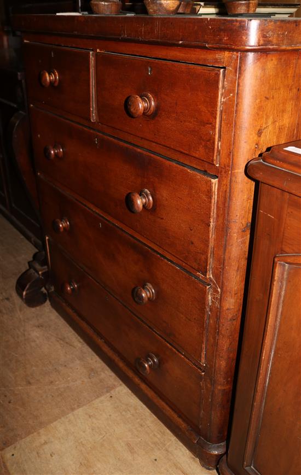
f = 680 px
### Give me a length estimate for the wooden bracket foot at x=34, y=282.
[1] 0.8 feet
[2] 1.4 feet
1

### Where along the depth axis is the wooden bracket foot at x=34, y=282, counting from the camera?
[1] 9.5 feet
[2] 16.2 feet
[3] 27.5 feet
1

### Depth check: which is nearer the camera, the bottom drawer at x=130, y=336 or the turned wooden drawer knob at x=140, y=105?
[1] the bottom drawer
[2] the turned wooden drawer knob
2

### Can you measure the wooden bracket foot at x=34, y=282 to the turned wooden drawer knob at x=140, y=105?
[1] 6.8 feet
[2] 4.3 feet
2

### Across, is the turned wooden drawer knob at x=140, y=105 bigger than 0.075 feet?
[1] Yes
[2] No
1

